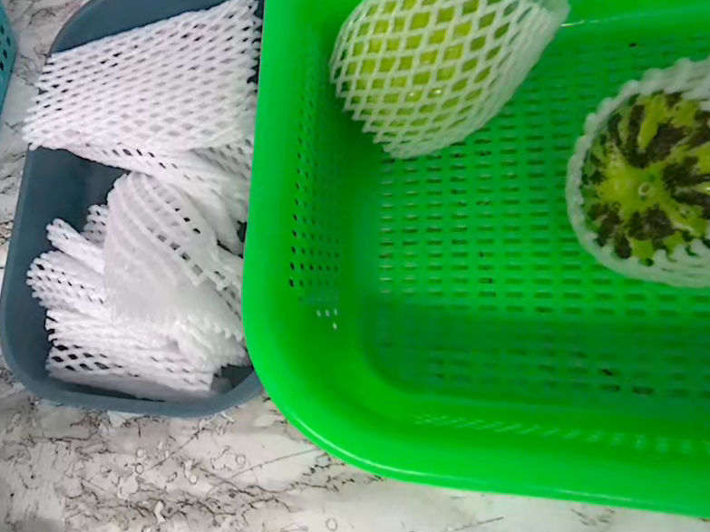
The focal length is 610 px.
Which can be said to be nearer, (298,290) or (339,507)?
(298,290)

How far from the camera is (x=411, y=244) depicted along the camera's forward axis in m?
0.37

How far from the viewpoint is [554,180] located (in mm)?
370

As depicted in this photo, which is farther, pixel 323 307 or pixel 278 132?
pixel 323 307

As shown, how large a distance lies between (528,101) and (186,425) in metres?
0.25

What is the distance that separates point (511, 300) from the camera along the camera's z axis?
0.35 meters

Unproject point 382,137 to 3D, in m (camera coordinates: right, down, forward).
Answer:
(0.010, -0.063, 0.345)

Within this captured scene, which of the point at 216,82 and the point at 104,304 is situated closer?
the point at 104,304

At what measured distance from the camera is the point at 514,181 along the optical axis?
14.60 inches

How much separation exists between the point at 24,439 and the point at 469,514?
25.8 cm

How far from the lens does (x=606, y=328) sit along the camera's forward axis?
346mm

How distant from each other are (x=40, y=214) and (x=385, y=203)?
20.5 centimetres

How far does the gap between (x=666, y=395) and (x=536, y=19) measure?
0.544ft

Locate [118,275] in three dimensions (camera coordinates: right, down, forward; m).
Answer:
(-0.116, 0.004, 0.286)

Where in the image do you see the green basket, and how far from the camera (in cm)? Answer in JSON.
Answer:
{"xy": [602, 456], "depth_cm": 24.4}

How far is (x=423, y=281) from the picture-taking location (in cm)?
35.8

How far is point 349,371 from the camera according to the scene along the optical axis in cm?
33.0

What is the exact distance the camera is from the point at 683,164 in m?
0.29
